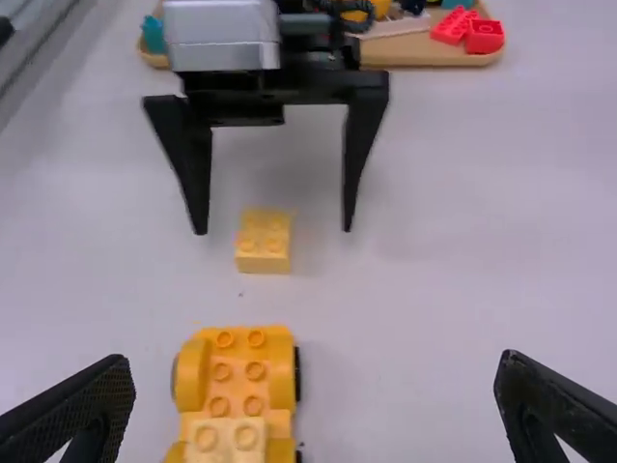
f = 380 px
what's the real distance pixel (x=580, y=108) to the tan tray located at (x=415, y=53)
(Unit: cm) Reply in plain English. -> The straight-line distance between pixel (x=580, y=108) and the tan tray located at (x=415, y=53) is 16.3 centimetres.
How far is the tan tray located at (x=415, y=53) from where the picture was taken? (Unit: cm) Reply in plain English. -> Along the camera's viewing axis, the tan tray located at (x=415, y=53) is 39.1 centimetres out.
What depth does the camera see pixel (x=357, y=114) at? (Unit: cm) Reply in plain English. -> The scene depth at pixel (x=357, y=114) is 19.7 centimetres.
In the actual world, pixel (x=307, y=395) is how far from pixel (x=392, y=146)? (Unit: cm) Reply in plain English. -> Taking depth into account, pixel (x=307, y=395) and pixel (x=392, y=146) are 20.6 centimetres apart.
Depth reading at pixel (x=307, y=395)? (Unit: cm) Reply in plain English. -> Pixel (x=307, y=395) appears at a camera distance of 19.8 centimetres.
